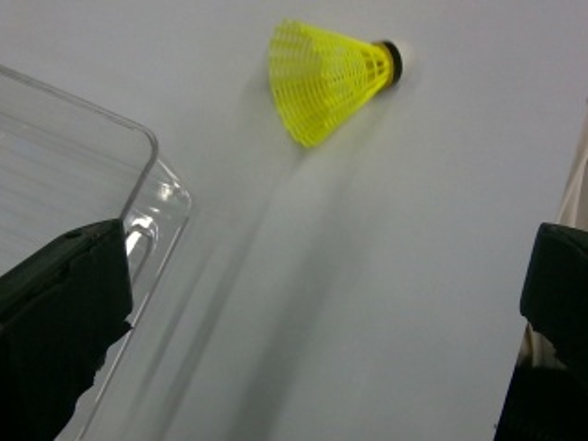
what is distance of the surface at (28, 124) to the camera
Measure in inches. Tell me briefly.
The surface at (28, 124) has a depth from the camera of 9.3 inches.
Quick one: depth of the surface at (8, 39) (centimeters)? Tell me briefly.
The camera is separated from the surface at (8, 39) by 24.7 centimeters.
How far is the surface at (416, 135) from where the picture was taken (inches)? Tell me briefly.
In this image, the depth of the surface at (416, 135) is roughly 9.5 inches.
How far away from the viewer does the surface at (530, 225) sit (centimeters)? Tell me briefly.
The range from the camera to the surface at (530, 225) is 23.0 centimeters.
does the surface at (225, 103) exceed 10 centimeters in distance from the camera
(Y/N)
Y
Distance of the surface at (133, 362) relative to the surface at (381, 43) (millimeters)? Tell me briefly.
A string stretched from the surface at (381, 43) to the surface at (133, 362) would measure 219 millimeters.
